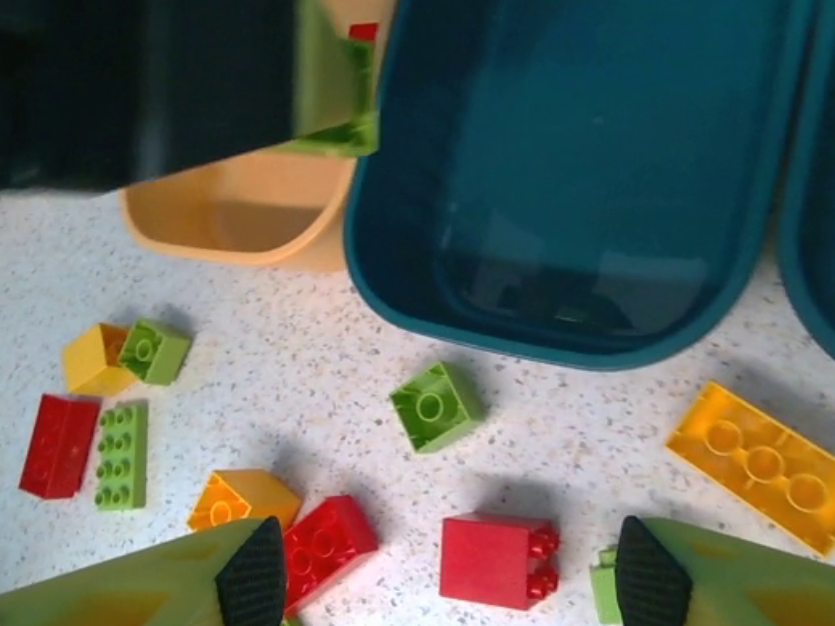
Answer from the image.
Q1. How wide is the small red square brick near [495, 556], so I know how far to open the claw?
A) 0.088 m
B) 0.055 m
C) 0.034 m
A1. C) 0.034 m

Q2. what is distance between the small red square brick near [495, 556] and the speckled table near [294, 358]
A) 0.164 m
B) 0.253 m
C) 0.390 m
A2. A) 0.164 m

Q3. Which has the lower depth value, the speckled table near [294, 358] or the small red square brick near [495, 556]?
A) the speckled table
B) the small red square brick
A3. B) the small red square brick

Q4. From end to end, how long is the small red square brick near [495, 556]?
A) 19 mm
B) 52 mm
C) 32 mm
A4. B) 52 mm

